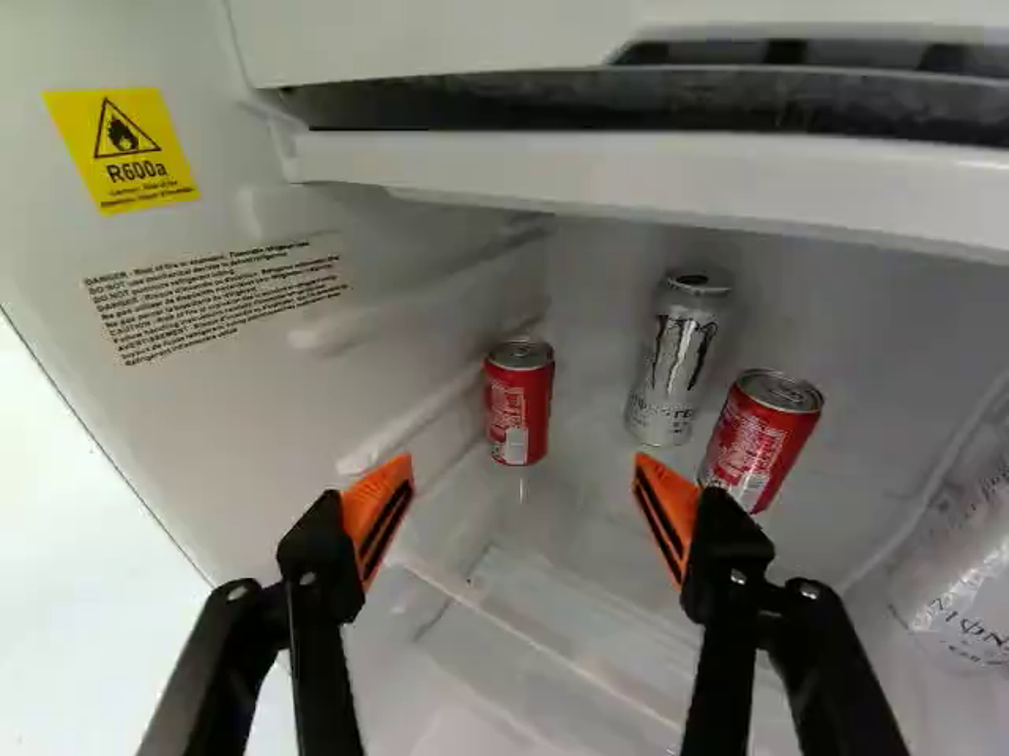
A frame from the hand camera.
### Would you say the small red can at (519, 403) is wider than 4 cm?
Yep

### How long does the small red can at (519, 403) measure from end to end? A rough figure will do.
Roughly 11 cm

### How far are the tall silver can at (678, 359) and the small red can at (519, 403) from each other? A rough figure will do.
Roughly 13 cm

